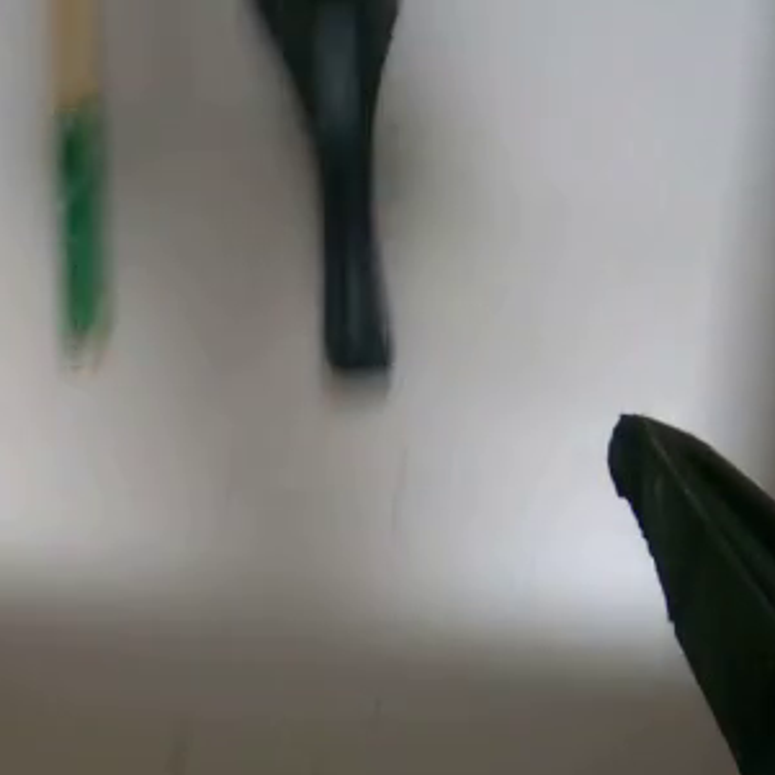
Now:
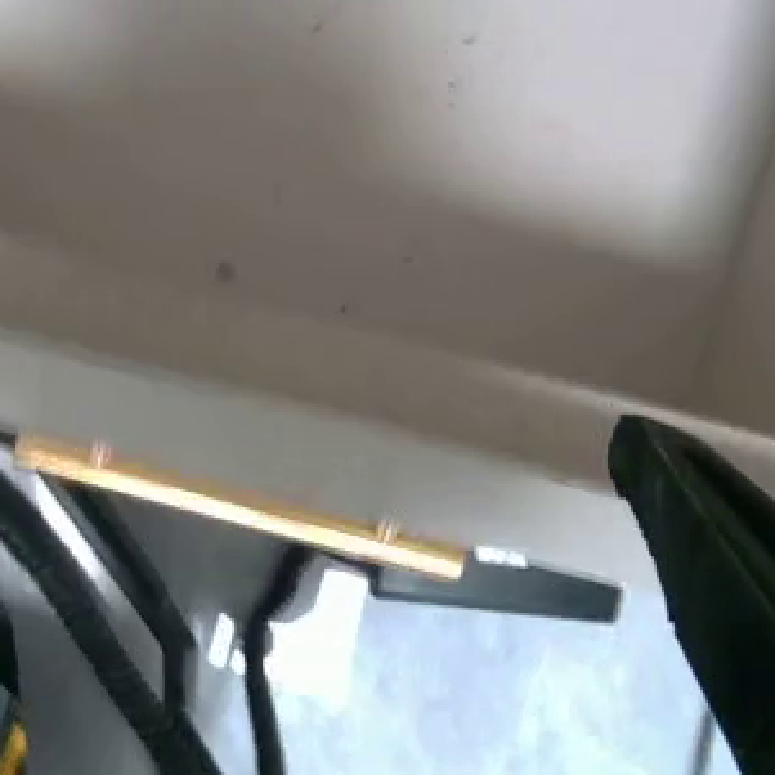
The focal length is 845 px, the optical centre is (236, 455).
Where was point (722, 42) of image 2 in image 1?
[710, 354]
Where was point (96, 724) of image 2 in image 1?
out of view
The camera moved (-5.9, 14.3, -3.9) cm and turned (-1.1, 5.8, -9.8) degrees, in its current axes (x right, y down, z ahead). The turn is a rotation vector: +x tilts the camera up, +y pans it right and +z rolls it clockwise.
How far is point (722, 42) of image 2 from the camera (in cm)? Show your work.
In image 1: (710, 354)
Lens distortion: small
With the camera's turn undone = (710, 354) rotated by (1.1, -5.8, 9.8) degrees = (615, 414)
Disparity in y = 414 − 42 = 372 px
Pixels from centre = 414 − 455 = -41 px
Depth = (focal length × move down − pixels from centre × move ahead) ÷ disparity = (845 × 14.3 − (-41) × (-3.9)) ÷ 372 = (12083.5 − 159.9) ÷ 372 = 11923.6 ÷ 372 = 32.1 cm
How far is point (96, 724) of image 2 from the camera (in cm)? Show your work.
In image 1: out of view, so can't triangulate
Depth by eye ≈ 48.7 cm
